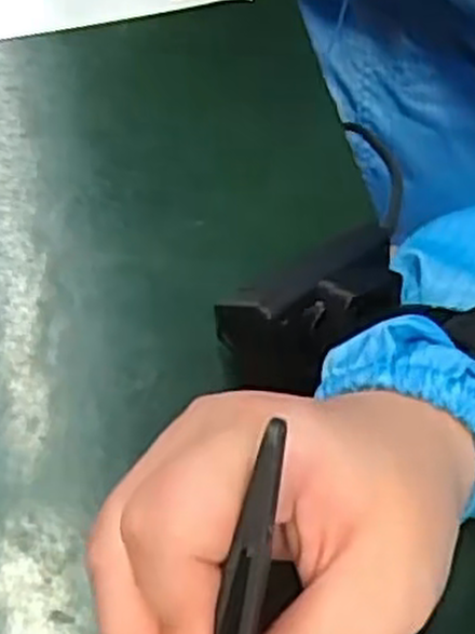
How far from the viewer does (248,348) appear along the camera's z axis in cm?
30.7

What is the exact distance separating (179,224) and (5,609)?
0.164 meters

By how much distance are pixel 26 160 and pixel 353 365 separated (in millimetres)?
175

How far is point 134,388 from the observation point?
32.6cm

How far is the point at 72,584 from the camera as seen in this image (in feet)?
0.960

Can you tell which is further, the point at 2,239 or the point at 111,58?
the point at 111,58

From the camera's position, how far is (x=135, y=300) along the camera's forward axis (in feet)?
1.120

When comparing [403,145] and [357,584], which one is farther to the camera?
[403,145]

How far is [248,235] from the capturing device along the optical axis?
366 mm

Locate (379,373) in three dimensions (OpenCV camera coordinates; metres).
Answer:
(0.042, 0.016, 0.264)

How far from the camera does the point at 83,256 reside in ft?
1.134

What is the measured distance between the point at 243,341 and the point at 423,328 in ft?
0.220

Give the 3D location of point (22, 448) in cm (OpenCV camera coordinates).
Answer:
(-7.9, 4.8, 31.2)

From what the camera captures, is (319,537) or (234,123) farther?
(234,123)

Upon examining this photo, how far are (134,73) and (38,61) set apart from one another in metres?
0.046

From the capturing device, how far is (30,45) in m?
0.386

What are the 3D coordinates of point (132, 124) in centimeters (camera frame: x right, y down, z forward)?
(-4.8, -8.8, 38.0)

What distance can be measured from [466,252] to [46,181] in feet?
0.569

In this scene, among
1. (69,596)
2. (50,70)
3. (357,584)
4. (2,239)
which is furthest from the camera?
(50,70)

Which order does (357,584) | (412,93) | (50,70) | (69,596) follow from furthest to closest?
(412,93) → (50,70) → (69,596) → (357,584)

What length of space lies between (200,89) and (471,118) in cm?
26.2

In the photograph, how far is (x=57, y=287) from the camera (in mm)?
339

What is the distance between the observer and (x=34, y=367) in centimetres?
32.5
